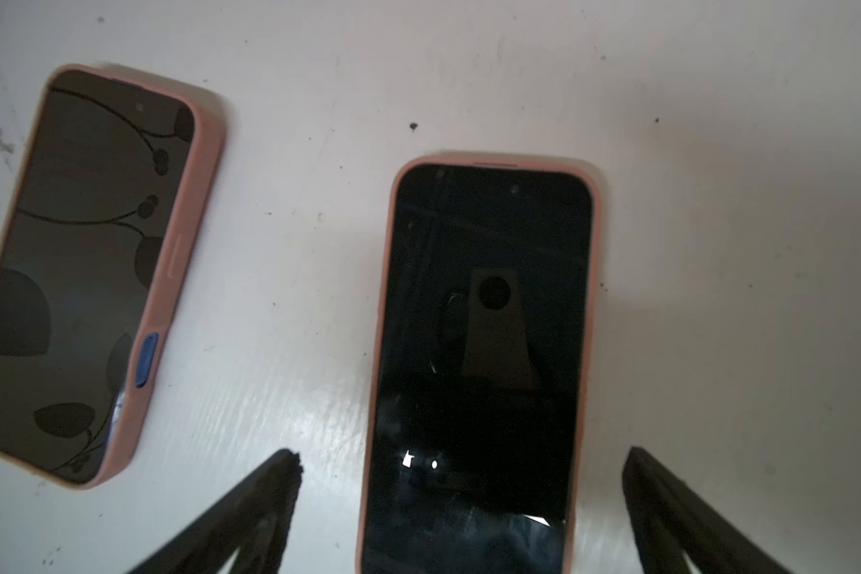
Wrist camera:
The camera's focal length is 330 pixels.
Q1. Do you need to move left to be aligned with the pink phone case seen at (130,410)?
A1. yes

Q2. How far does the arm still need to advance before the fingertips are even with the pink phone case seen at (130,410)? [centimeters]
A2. Looks like 3.2 cm.

